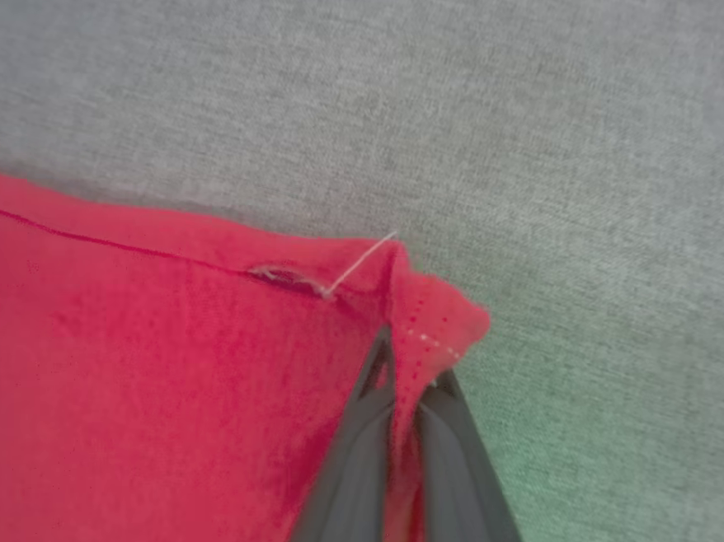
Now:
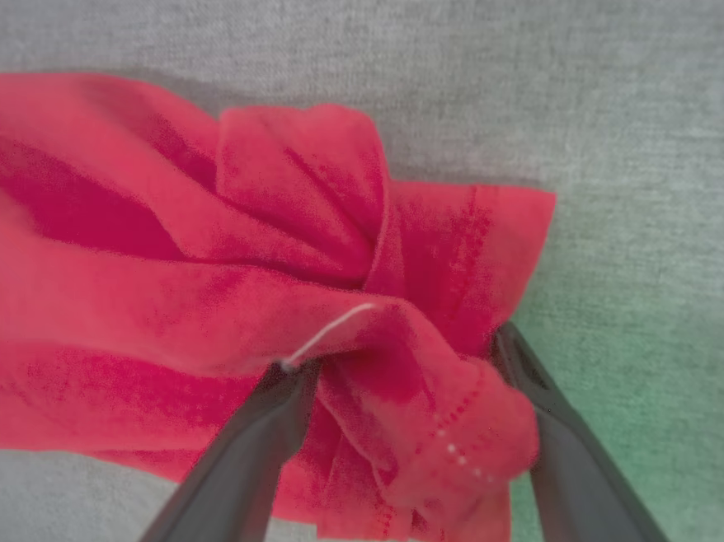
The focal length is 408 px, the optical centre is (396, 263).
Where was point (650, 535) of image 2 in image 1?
on the gripper
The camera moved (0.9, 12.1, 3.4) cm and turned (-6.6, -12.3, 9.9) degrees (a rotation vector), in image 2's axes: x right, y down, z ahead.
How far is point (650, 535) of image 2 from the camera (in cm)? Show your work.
In image 1: it moves with the camera, so can't triangulate
Depth ≈ 5.4 cm
